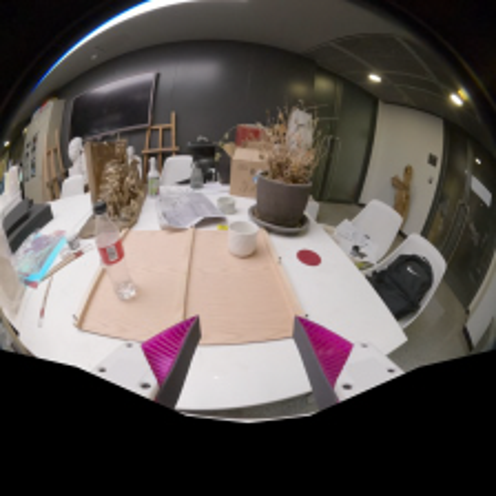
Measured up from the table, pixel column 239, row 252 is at 2.0 cm.
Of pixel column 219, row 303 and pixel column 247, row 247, pixel column 219, row 303 is lower.
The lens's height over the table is 37.0 cm.
